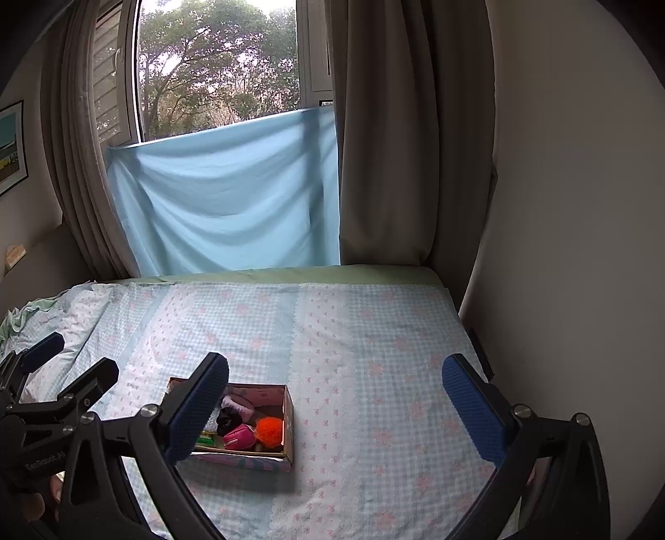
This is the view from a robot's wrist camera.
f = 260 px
Has the spot at pixel (145, 231) got more than 30 inches of space between it and the camera?
Answer:
yes
depth from camera for the spot at pixel (245, 243)
I need it in inches.
Answer:
47.1 inches
Give me the depth of the spot at pixel (209, 248). I need it in inches.
Answer:
47.6 inches
Depth-wise, the spot at pixel (461, 398) or the spot at pixel (320, 235): which comes first?
Answer:
the spot at pixel (461, 398)
